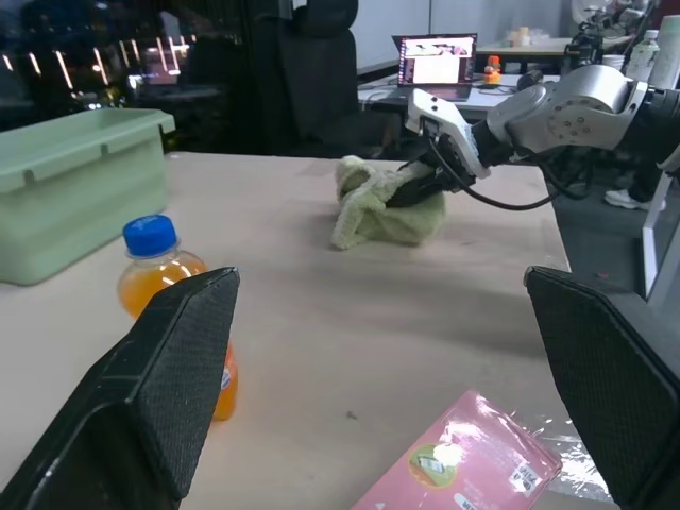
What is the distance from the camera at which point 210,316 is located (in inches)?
3.28

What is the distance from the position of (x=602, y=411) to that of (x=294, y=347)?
300 millimetres

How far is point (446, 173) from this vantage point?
425 millimetres

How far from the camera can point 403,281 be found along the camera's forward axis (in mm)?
427

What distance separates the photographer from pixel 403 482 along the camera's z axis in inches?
7.83

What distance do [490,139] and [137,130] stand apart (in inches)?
16.63

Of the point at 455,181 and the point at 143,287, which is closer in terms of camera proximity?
the point at 143,287

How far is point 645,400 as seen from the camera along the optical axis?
6.2 centimetres

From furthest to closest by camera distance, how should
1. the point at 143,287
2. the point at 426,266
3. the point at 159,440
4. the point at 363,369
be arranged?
the point at 426,266, the point at 363,369, the point at 143,287, the point at 159,440

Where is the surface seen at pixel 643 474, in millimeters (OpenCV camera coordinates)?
(46, 33, 62)

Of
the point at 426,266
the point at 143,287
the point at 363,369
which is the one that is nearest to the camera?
the point at 143,287

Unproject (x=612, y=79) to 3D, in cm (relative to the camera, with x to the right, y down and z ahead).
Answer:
(22.4, -14.6, 34.2)

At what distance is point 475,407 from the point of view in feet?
0.787

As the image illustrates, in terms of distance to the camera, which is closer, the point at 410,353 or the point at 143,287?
the point at 143,287

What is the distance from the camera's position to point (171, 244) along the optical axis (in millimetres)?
240

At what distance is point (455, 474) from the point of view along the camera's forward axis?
7.98 inches

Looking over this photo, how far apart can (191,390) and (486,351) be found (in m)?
0.306

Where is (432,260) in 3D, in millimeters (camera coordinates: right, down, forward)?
(101, 5, 457)

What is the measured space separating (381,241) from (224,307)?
416 mm

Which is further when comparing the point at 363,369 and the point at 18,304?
the point at 18,304

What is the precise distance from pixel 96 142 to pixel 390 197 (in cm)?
34.0

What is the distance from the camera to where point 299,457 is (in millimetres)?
266

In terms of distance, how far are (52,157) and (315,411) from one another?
1.237ft
